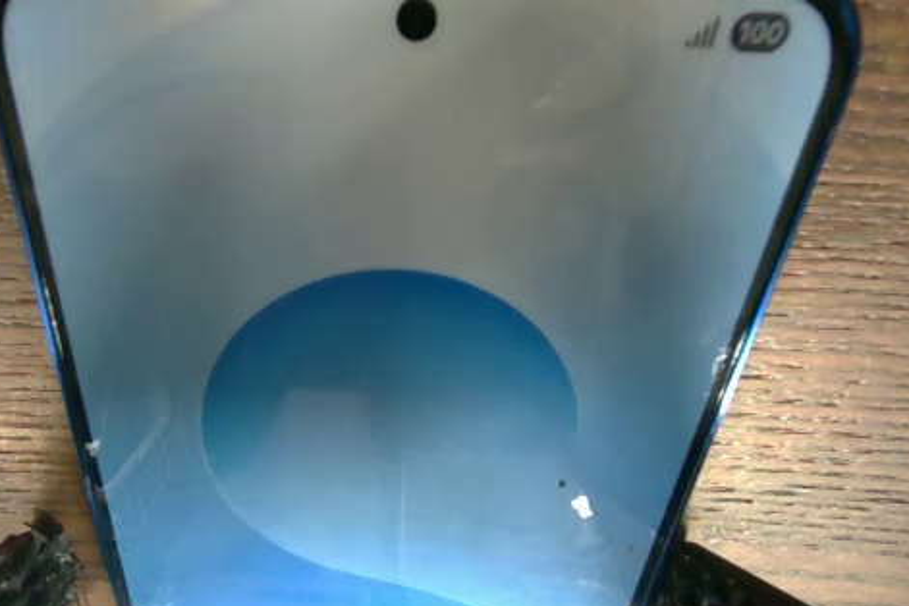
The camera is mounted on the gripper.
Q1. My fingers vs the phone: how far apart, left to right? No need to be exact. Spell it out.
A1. five millimetres right

